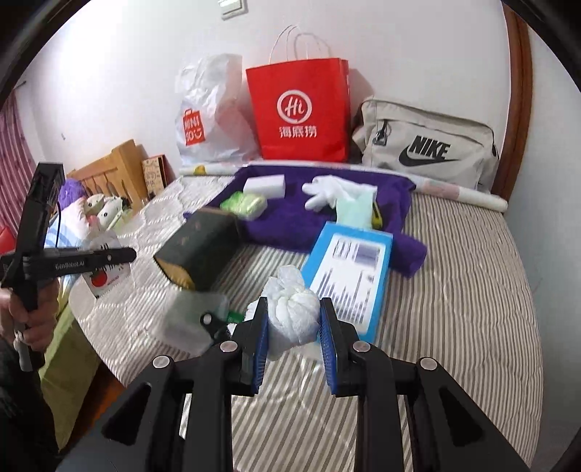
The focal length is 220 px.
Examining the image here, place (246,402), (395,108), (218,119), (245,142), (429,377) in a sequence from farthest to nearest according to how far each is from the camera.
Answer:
(245,142), (218,119), (395,108), (246,402), (429,377)

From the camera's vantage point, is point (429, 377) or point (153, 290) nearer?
point (429, 377)

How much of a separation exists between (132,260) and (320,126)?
469 millimetres

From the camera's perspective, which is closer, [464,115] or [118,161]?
[464,115]

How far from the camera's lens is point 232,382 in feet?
0.204

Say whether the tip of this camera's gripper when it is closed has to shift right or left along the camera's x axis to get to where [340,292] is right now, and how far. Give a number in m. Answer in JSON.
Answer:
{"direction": "right", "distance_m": 0.042}

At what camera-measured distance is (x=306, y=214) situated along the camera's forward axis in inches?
15.50

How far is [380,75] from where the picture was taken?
1.385ft

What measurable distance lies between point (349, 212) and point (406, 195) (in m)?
0.132

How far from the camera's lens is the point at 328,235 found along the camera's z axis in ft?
0.888

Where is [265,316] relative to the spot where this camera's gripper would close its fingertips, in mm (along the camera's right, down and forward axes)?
(-16, -3, -24)

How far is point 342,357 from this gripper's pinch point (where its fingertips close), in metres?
0.060

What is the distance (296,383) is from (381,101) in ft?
1.794

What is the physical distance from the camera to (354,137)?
482 millimetres

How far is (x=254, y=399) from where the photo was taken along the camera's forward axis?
0.631 ft

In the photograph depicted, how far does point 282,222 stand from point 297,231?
0.236ft

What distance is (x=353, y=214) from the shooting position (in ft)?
1.046

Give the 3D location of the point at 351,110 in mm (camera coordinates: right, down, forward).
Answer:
(148, -362, 502)

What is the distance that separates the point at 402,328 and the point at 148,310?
35.7 centimetres

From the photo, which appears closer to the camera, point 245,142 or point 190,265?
point 190,265

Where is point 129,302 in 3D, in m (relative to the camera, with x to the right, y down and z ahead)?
(-0.280, 0.094, 0.293)

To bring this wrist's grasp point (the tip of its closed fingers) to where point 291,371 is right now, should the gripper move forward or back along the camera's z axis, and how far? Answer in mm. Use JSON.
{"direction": "forward", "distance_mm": 83}

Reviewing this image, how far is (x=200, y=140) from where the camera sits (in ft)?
1.689

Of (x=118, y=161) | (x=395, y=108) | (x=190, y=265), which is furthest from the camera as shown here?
(x=118, y=161)

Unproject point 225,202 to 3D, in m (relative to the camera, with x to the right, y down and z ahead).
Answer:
(-0.133, -0.084, 0.406)

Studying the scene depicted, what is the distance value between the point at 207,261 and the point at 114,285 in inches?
5.25

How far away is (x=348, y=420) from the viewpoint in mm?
167
